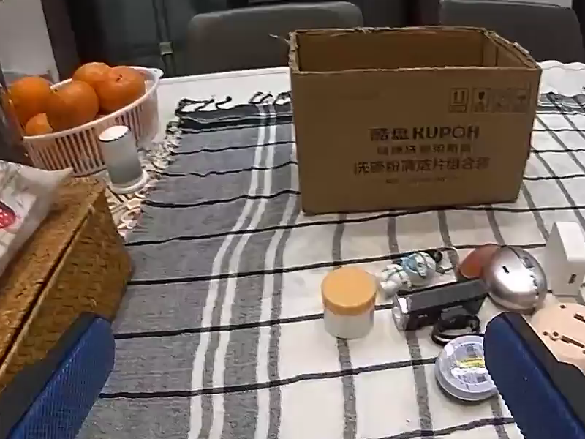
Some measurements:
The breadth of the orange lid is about 3.9 cm.
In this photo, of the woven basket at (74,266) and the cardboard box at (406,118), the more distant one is the cardboard box.
